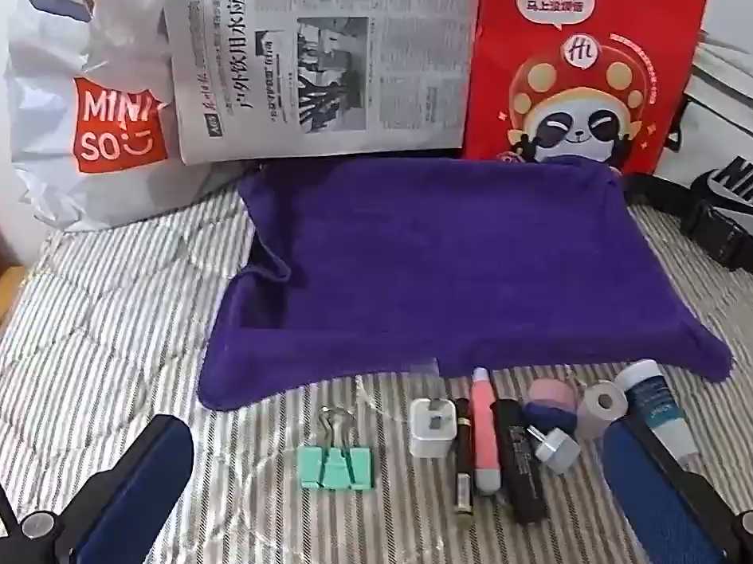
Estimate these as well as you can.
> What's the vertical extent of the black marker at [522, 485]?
1.8 centimeters
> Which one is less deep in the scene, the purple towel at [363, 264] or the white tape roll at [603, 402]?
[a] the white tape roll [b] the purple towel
[a] the white tape roll
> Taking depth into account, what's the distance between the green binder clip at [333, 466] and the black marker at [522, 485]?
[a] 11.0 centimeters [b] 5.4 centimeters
[a] 11.0 centimeters
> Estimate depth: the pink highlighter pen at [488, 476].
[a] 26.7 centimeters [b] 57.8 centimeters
[a] 26.7 centimeters
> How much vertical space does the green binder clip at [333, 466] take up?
1.6 centimeters
